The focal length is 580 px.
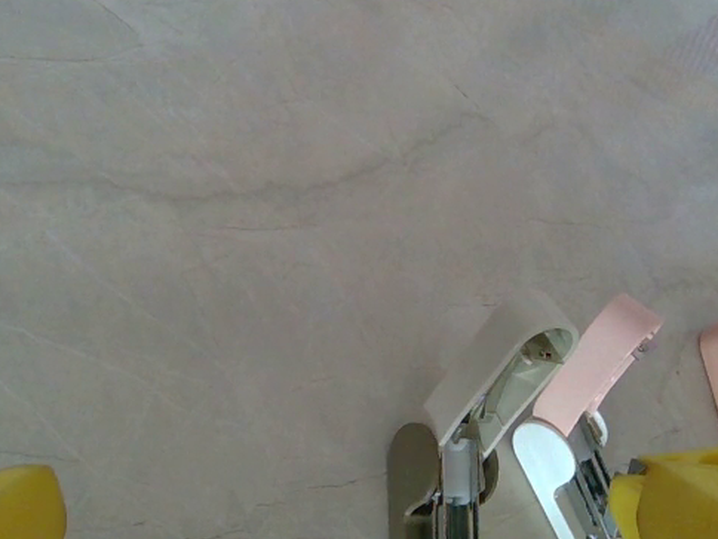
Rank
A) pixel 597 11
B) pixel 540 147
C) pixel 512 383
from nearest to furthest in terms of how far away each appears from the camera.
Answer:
pixel 512 383, pixel 540 147, pixel 597 11

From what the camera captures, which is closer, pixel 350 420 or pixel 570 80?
pixel 350 420

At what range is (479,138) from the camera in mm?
293

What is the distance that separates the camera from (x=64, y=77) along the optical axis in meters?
0.188

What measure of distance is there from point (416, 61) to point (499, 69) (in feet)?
0.207

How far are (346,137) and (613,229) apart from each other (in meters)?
0.173

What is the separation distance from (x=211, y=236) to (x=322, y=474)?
8.6 centimetres

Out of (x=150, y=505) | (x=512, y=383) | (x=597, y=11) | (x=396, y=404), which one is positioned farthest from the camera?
(x=597, y=11)

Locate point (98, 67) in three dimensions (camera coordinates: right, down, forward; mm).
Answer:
(-89, -69, 196)

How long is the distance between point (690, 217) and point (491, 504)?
0.871 feet

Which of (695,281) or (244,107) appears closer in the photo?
(244,107)

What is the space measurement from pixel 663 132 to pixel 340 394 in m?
0.332

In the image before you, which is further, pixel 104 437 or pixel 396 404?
pixel 396 404

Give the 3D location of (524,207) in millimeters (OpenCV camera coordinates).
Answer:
(82, -31, 292)

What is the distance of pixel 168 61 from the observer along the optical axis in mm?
211

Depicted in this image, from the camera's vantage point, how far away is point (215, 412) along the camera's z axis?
0.174 m

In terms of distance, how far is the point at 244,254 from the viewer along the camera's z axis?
0.652 ft

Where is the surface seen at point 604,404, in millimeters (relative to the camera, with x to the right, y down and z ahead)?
(113, 62, 269)

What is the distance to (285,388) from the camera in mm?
189

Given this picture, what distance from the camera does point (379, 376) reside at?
8.24 inches

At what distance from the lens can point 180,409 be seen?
0.169 m

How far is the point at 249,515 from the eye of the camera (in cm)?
16.8

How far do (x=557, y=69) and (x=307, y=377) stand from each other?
0.269 meters
